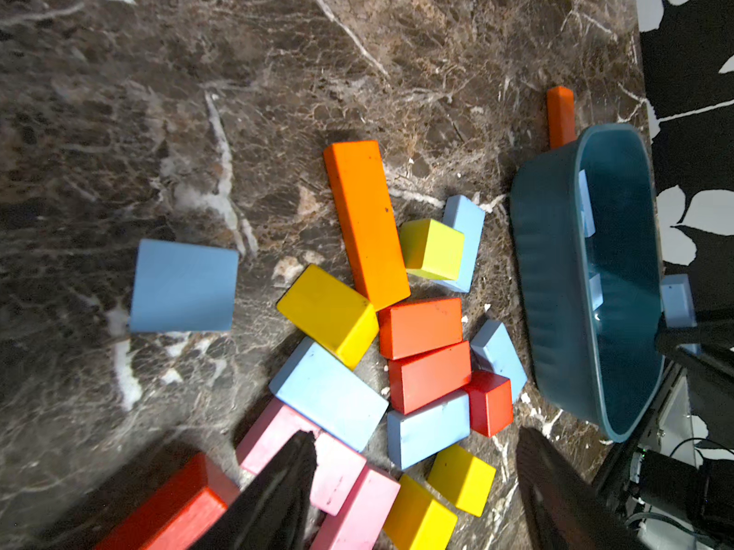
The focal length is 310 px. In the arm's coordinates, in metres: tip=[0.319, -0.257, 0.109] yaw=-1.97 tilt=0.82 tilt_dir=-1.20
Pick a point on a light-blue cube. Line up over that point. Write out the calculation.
Light-blue cube: pixel (185, 276)
Spot straight below the gripper: (320, 384)
Error right in the image ≈ -0.056 m
Error up in the image ≈ 0.049 m
Image right, in the arm's axes = (cos(yaw), sin(yaw)) = (cos(-1.97), sin(-1.97)) = (-0.389, -0.921)
Image up, in the arm's axes = (-sin(yaw), cos(yaw)) = (0.921, -0.389)
Move = error right × image right + error up × image up = -0.056 × (-0.389, -0.921) + 0.049 × (0.921, -0.389) = (0.067, 0.033) m
Goal = tip + move = (0.319, -0.257) + (0.067, 0.033) = (0.386, -0.224) m
Distance to move = √(0.067² + 0.033²) = 0.075 m
Lined up already (within 0.02 m)? 0.075 ≥ 0.02, so no
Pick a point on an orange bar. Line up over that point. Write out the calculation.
Orange bar: pixel (353, 161)
Spot straight below the gripper: (320, 384)
Error right in the image ≈ 0.015 m
Error up in the image ≈ 0.109 m
Image right, in the arm's axes = (cos(yaw), sin(yaw)) = (cos(-1.97), sin(-1.97)) = (-0.389, -0.921)
Image up, in the arm's axes = (-sin(yaw), cos(yaw)) = (0.921, -0.389)
Move = error right × image right + error up × image up = 0.015 × (-0.389, -0.921) + 0.109 × (0.921, -0.389) = (0.095, -0.056) m
Goal = tip + move = (0.319, -0.257) + (0.095, -0.056) = (0.414, -0.313) m
Distance to move = √(0.095² + (-0.056)²) = 0.110 m
Lined up already (within 0.02 m)? 0.110 ≥ 0.02, so no
